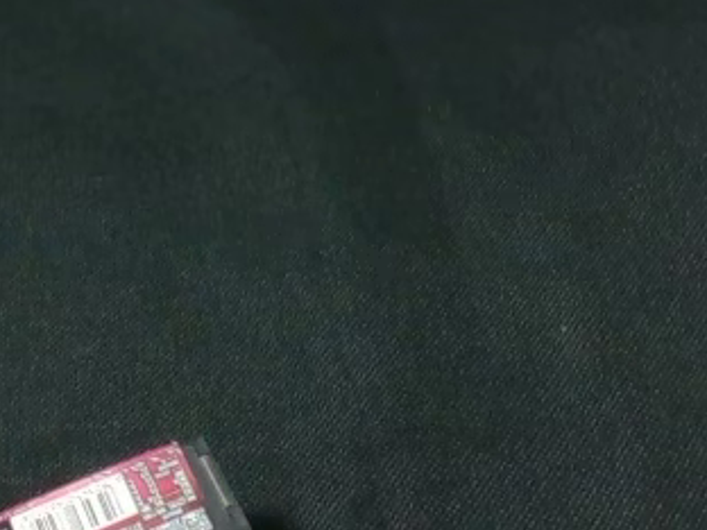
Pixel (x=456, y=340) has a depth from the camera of 466 millimeters.
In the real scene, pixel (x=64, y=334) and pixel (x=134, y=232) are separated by 50 millimeters, point to point.
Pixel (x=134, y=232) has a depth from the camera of 495 millimeters.
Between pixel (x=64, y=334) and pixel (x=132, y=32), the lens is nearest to pixel (x=64, y=334).
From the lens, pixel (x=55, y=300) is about 475 millimeters away.
